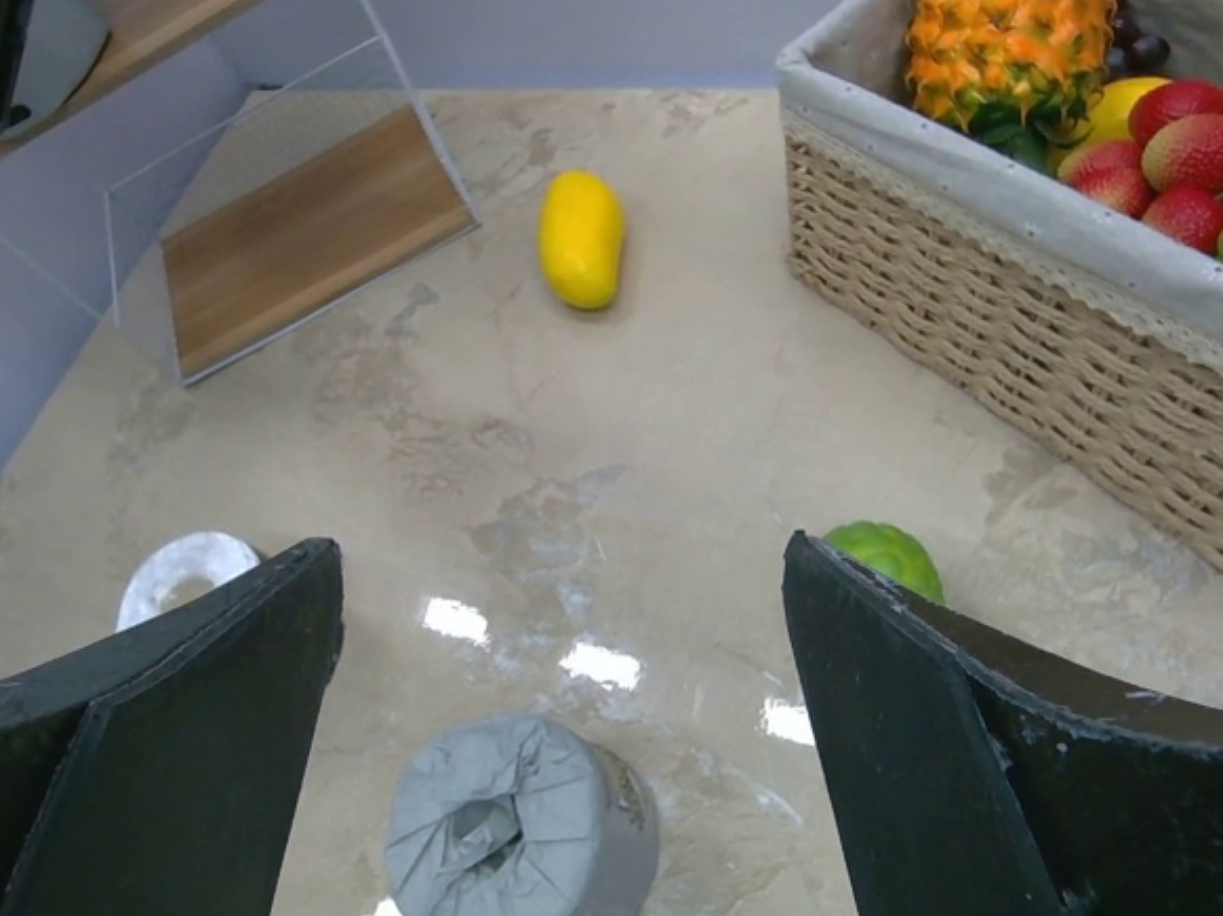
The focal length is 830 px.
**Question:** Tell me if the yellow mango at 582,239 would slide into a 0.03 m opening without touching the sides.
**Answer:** No

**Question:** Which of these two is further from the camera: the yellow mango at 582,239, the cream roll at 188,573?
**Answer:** The yellow mango

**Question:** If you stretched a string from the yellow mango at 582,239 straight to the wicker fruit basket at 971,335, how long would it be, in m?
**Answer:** 0.272 m

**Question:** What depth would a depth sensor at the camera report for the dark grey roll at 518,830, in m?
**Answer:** 0.377 m

